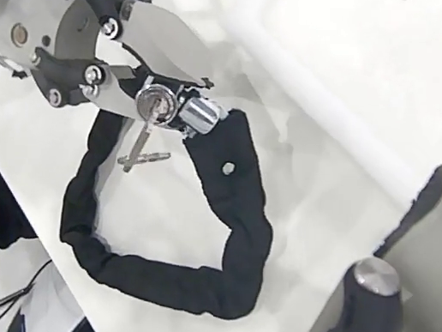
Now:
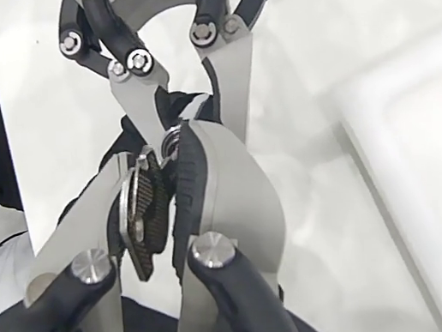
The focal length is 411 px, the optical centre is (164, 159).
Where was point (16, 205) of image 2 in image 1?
[32, 233]
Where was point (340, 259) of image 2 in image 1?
[283, 157]
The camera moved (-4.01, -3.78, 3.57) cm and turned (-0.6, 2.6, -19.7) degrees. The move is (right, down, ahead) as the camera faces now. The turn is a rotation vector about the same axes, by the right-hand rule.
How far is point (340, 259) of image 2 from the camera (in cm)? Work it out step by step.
Same point in image 1: (283, 157)
Lens distortion: small
Corrected for the turn = (283, 157) rotated by (0.6, -2.6, 19.7) degrees = (258, 189)
Shift in x = 258 - 340 = -82 px
Pixels from centre = 258 - 164 = 94 px
Depth = (focal length * move right - pixels from centre * move ahead) / shift = (411 * (-4.01) - 94 * 3.57) / (-82) = (-1648.11 - 335.58) / (-82) = -1983.69 / (-82) = 24.2 cm
